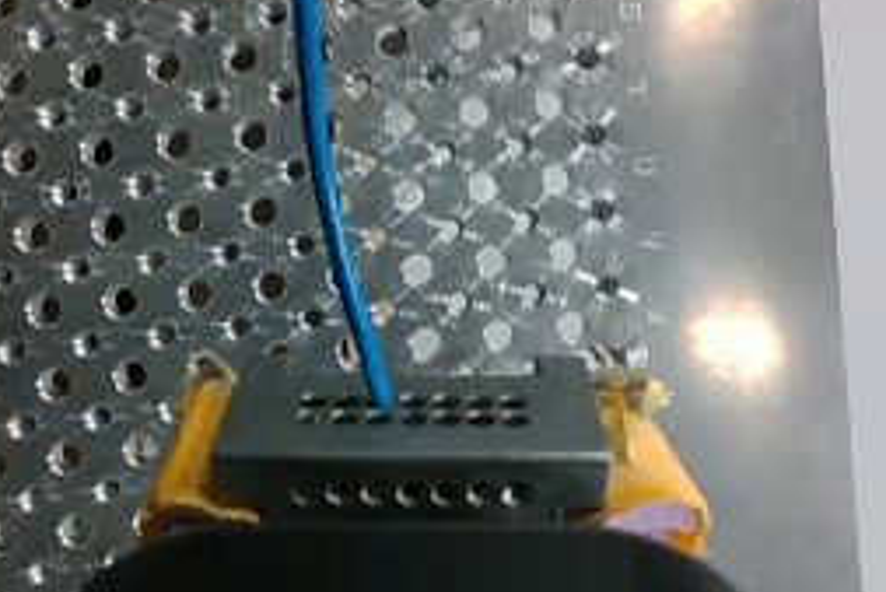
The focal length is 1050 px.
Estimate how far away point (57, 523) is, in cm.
29.3
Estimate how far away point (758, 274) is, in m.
0.297
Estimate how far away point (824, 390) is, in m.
0.301
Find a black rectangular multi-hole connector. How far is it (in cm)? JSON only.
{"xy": [488, 446], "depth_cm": 11.1}
